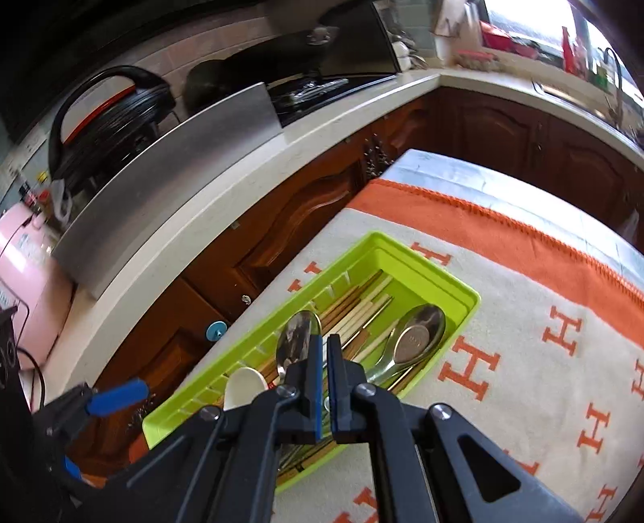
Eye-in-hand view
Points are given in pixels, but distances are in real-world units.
How far is the point at [208, 87] to the point at [194, 322]? -> Approx. 71.1 centimeters.
As seen in the photo, which lies farther from the camera: the point at [353, 326] or the point at [209, 147]? -> The point at [209, 147].
Out of the point at [364, 250] and the point at [194, 322], which is closer in? -> The point at [364, 250].
the depth at the point at [137, 394]? -> Approx. 13.5 centimeters.
Is the point at [390, 305] at a shallower depth than the point at [208, 87]? -> Yes.
